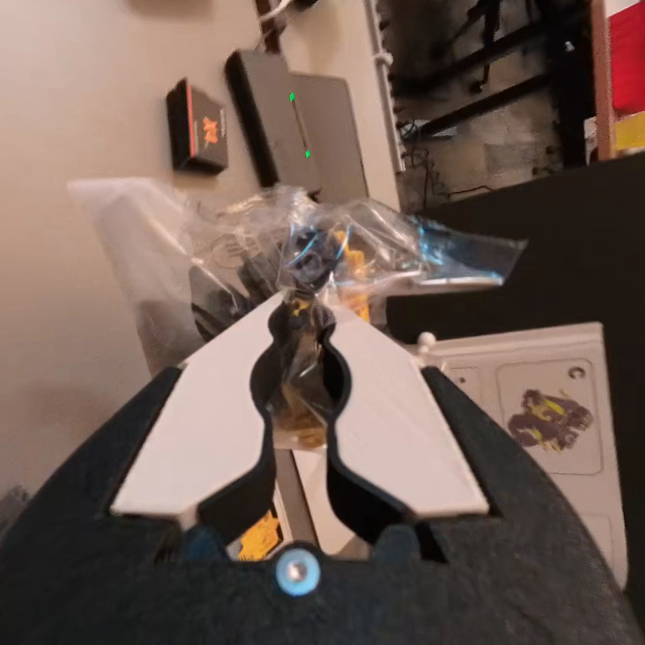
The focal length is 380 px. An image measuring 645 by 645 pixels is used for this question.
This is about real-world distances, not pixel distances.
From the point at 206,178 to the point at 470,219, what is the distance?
222 millimetres

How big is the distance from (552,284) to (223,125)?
0.269m

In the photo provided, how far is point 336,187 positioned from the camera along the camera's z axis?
17.19 inches

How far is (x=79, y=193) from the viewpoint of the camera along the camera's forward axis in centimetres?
14.7

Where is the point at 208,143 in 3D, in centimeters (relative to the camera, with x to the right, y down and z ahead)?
(-9.0, -14.0, 29.9)

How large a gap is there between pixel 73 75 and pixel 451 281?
289 mm

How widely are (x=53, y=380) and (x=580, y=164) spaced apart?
161.2 cm

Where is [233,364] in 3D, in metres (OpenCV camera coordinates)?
(-0.023, 0.011, 0.096)

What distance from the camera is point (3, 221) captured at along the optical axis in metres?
0.226

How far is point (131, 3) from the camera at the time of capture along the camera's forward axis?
0.923ft

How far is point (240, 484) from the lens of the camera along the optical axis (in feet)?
0.218

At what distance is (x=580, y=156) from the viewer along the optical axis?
1320mm

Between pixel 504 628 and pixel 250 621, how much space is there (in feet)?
0.104

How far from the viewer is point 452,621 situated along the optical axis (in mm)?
47

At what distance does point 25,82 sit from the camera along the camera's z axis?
0.236 meters

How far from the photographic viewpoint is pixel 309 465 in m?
0.403

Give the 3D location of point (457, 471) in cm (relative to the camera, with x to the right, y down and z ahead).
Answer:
(2.5, 2.8, 7.1)
